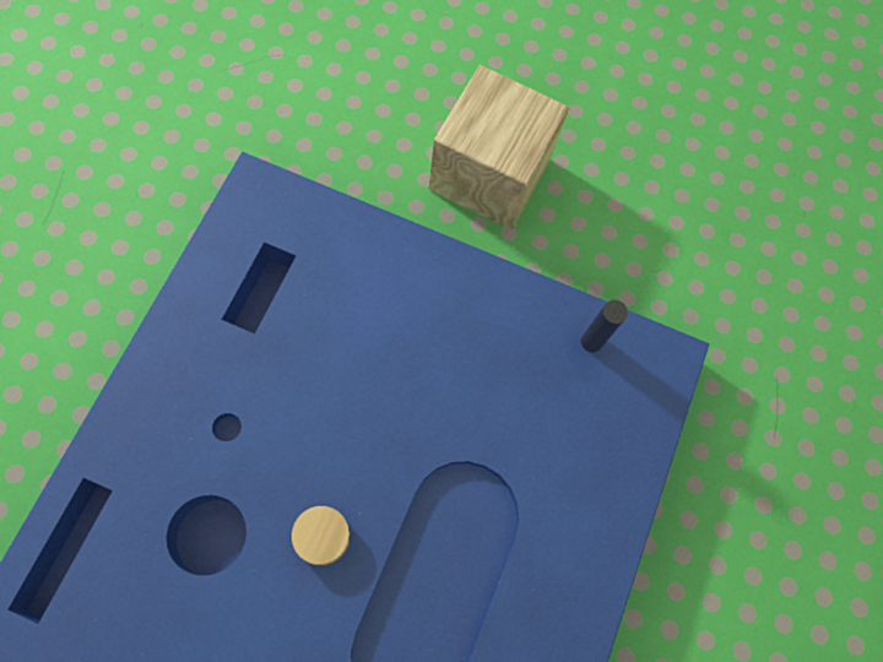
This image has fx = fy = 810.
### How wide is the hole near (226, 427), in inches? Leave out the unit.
0.4

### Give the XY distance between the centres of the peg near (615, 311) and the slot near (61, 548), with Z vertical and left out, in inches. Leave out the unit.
7.4

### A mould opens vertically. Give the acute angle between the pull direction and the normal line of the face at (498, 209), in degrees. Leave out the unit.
90

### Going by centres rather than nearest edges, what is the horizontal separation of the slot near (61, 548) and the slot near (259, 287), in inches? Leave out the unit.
4.2

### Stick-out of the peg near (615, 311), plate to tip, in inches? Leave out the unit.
1.2

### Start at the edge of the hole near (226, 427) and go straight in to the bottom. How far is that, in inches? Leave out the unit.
0.2

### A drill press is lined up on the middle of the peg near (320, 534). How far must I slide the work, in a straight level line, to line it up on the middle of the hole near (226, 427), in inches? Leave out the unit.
1.9

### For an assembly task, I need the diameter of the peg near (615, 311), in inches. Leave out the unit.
0.3

